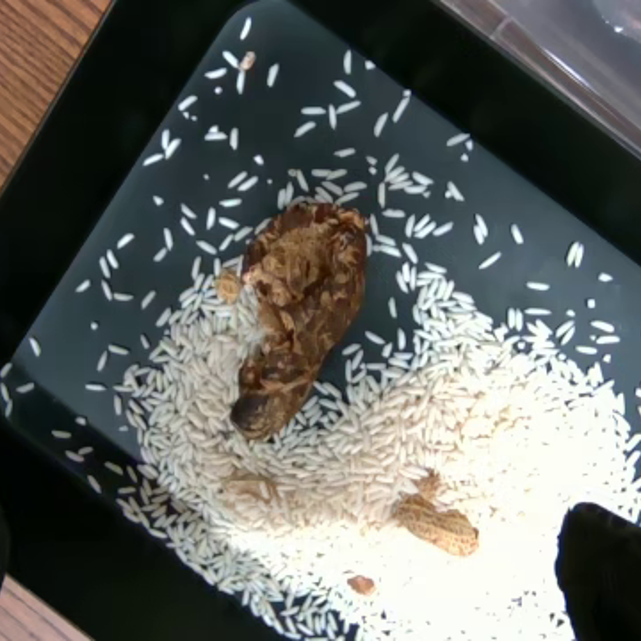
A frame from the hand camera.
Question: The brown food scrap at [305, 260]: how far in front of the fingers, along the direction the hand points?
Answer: 7.6cm

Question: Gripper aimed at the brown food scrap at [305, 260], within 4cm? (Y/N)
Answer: Y

